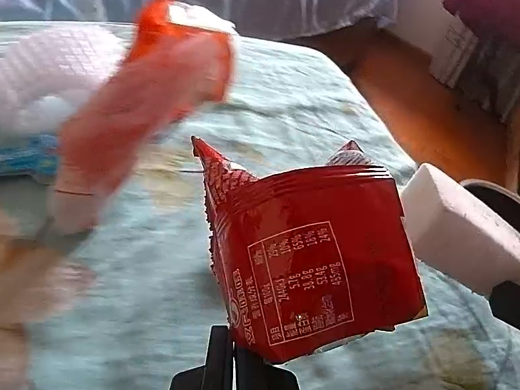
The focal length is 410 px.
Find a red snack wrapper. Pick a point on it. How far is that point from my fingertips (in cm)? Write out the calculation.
Where the fingertips would meet: pixel (227, 339), depth ~ 13.1 cm
Red snack wrapper: pixel (312, 261), depth ~ 10.0 cm
Ahead = object depth - fingertip depth = 10.0 - 13.1 = -3.1 cm
Right of the fingertips ~ 2.1 cm
Down from the fingertips ~ -2.8 cm
Distance = sqrt(ahead**2 + right**2 + down**2) = sqrt((-3.1)**2 + 2.1**2 + (-2.8)**2) = 4.7 cm
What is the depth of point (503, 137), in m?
1.794
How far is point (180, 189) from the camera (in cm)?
21.6
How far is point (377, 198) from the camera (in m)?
0.103
